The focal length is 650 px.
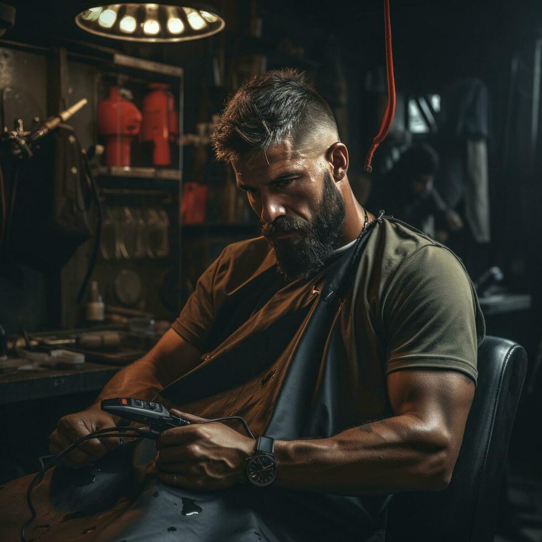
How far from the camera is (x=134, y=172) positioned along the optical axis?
10.6 feet

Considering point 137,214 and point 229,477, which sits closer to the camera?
point 229,477

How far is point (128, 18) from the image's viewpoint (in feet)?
7.00

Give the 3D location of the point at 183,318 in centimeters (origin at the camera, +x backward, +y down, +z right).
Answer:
(-191, 14, -25)

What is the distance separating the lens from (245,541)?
1.21 metres

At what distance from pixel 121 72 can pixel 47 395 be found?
181 cm

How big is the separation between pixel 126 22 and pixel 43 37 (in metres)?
0.98

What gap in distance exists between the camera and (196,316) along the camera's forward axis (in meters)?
1.89

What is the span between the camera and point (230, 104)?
1709 millimetres

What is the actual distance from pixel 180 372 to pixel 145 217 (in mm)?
1714

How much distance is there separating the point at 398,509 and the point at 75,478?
0.73 metres

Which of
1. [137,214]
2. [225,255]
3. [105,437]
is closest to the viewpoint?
[105,437]

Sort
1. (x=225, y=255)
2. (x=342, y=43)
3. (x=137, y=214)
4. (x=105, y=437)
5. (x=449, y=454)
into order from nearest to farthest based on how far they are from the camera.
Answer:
(x=449, y=454) < (x=105, y=437) < (x=225, y=255) < (x=137, y=214) < (x=342, y=43)

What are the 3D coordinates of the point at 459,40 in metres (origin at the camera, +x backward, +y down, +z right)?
(-5.98, -2.11, 1.72)

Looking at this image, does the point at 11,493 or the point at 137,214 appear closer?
the point at 11,493

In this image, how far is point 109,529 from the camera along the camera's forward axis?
3.91 ft

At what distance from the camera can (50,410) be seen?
8.06 feet

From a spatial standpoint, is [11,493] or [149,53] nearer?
[11,493]

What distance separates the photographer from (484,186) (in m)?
5.62

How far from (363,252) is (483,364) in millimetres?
375

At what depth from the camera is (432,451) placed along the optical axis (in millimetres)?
1238

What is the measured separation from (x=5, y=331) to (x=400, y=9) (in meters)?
4.01

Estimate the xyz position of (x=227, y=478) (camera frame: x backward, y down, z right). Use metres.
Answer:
(-1.28, 0.41, -0.09)
